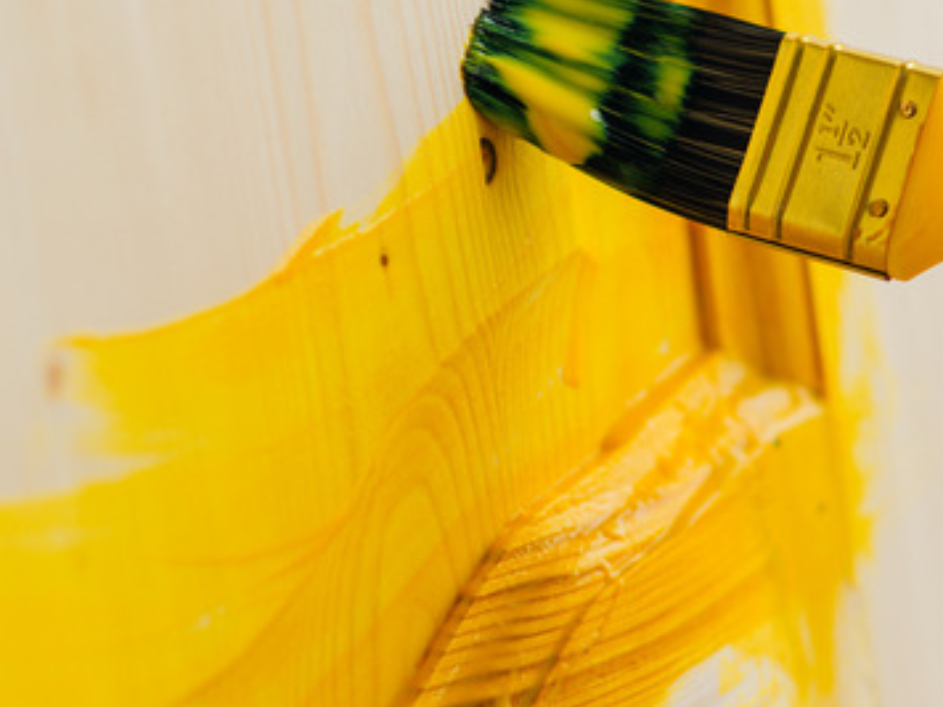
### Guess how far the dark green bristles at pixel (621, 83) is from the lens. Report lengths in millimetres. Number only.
408

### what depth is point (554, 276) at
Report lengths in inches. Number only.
17.4

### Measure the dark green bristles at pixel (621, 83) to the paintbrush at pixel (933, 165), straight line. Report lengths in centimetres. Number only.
5.7

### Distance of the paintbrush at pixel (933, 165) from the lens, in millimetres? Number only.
400

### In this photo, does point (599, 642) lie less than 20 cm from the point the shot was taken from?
no

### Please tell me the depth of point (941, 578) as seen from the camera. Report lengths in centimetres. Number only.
53.2

